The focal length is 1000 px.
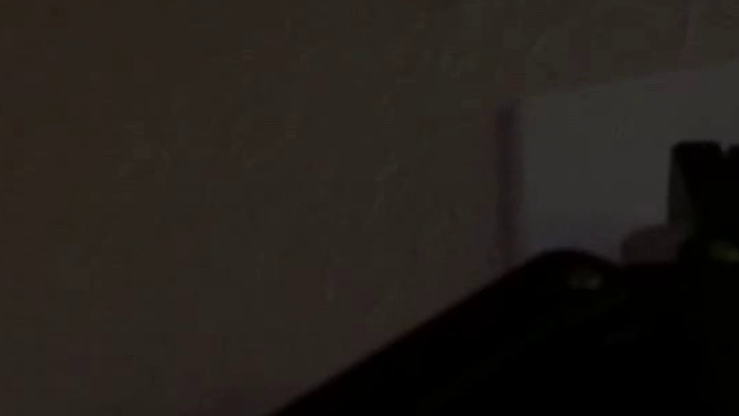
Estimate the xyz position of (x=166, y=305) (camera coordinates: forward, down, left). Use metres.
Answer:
(0.230, 0.020, 0.042)

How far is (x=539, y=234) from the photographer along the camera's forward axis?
8.05 inches

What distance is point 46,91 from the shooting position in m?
0.294

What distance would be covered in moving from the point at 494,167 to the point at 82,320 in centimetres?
9.6

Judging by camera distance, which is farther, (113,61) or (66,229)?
(113,61)

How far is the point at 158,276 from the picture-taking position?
9.28 inches

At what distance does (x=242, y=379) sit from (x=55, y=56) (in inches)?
5.39

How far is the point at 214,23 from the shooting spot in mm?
289

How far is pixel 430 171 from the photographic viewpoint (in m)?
0.226

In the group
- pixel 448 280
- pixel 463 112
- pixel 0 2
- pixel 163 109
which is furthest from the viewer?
pixel 0 2

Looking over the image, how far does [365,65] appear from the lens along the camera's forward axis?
0.256 m

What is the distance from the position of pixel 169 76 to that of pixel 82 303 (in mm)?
71

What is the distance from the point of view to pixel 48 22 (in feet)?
1.038

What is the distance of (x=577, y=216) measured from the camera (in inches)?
8.02

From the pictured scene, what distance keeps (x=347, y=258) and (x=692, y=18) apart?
9.8cm

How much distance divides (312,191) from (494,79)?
5.0 cm

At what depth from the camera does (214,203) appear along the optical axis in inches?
9.59

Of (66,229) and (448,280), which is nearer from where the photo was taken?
(448,280)

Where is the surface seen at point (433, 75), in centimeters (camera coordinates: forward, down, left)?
(24.5, -3.3, -1.6)

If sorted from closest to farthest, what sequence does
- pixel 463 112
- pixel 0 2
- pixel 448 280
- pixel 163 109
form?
pixel 448 280 < pixel 463 112 < pixel 163 109 < pixel 0 2

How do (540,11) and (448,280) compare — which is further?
(540,11)

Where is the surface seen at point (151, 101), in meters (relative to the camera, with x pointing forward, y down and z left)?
(0.276, -0.029, 0.056)

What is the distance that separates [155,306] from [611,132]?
106 millimetres
